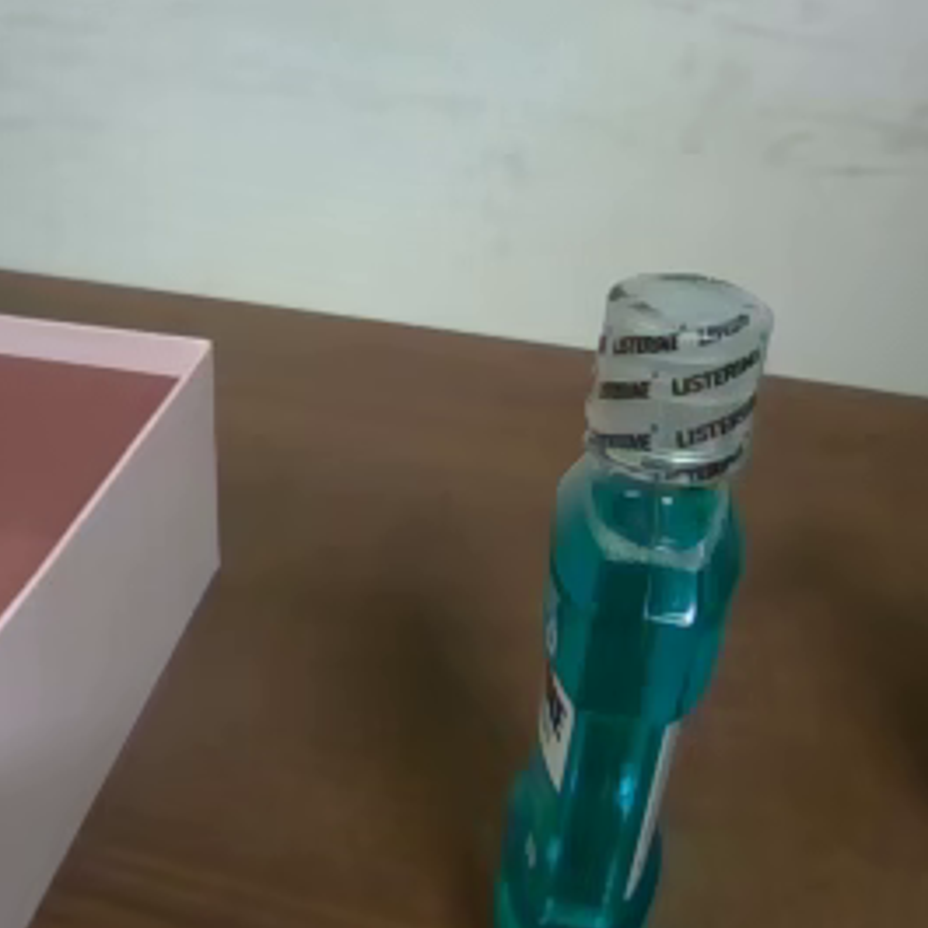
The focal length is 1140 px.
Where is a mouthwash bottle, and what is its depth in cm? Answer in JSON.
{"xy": [646, 555], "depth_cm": 21.2}
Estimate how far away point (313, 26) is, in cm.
57.8
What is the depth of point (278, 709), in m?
0.365
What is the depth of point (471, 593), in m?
0.427
